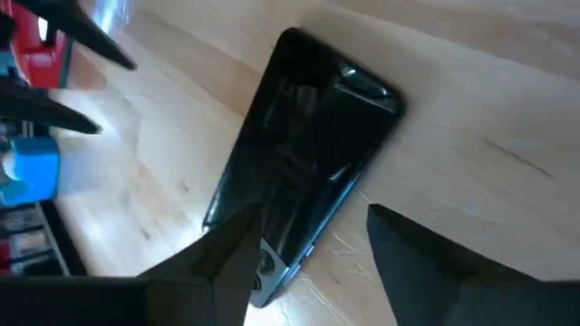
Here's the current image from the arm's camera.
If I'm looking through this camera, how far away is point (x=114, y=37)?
About 32.5 cm.
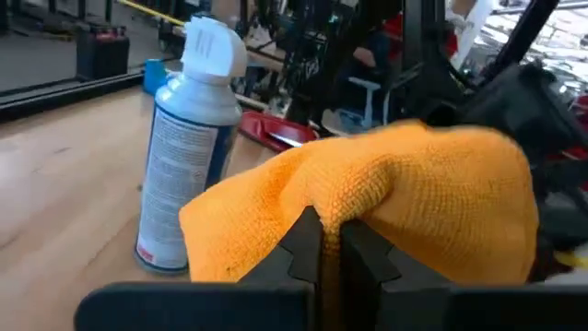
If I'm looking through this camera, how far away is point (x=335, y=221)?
About 8.9 cm.
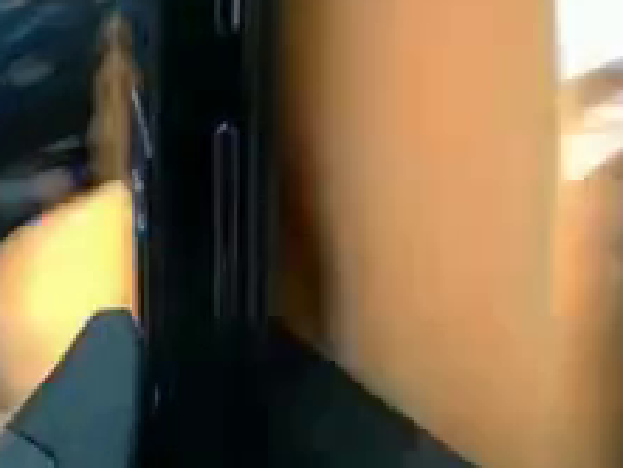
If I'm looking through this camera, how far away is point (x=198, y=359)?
About 8.6 cm.
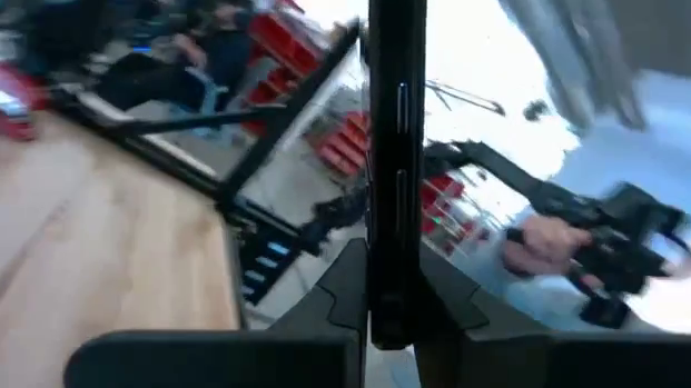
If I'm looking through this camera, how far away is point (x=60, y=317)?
About 31.1 cm.
